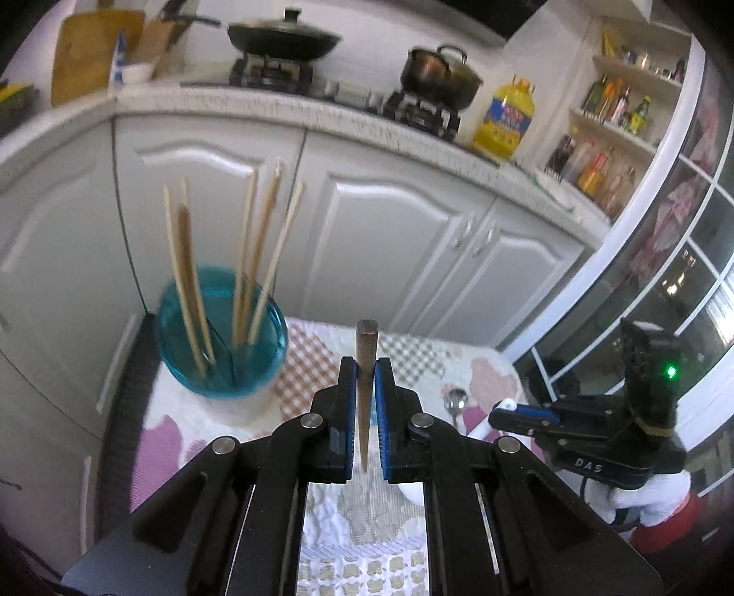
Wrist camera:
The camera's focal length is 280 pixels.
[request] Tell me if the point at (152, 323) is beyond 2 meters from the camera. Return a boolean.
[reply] False
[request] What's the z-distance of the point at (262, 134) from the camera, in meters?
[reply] 0.439
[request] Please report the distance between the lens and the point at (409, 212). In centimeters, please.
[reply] 60.2
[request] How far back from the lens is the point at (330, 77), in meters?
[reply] 0.771
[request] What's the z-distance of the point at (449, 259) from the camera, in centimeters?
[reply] 71.4
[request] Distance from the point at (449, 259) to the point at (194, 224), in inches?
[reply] 25.4
